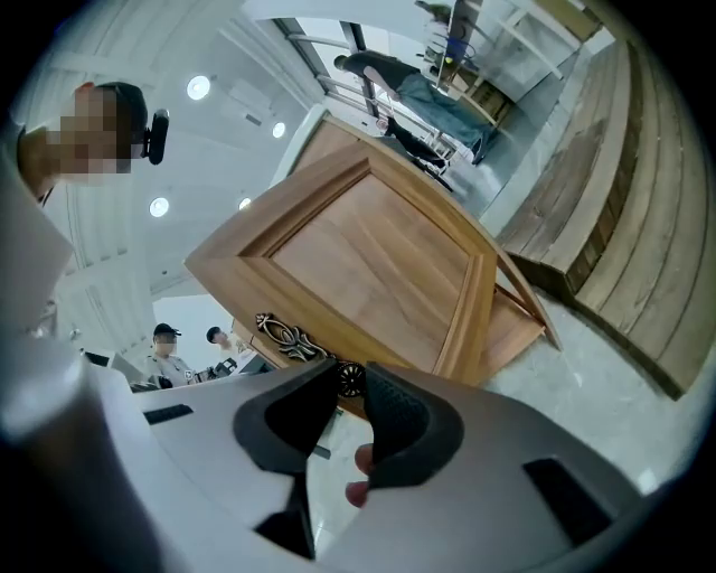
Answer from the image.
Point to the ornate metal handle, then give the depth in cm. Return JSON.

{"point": [294, 335], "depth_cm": 12}

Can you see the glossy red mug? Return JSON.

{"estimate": false}

